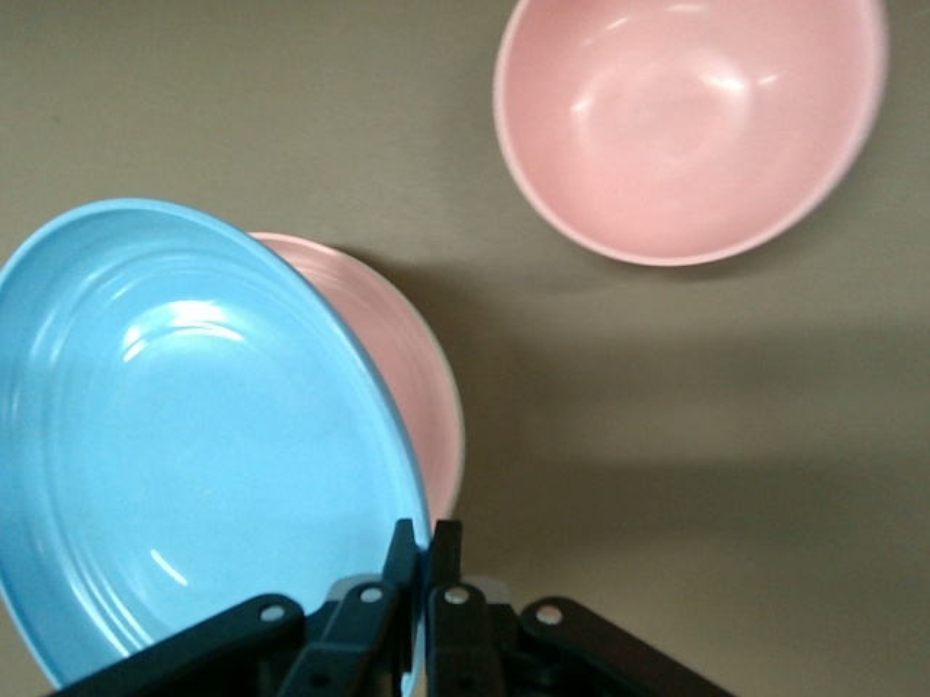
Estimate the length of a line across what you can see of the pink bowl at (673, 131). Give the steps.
True size ≈ 13.2 cm
Edge pixels: (497, 132), (868, 132)
Apparent size = 868 - 497 = 371 px
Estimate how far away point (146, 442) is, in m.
0.189
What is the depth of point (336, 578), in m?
0.171
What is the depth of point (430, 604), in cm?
11.5
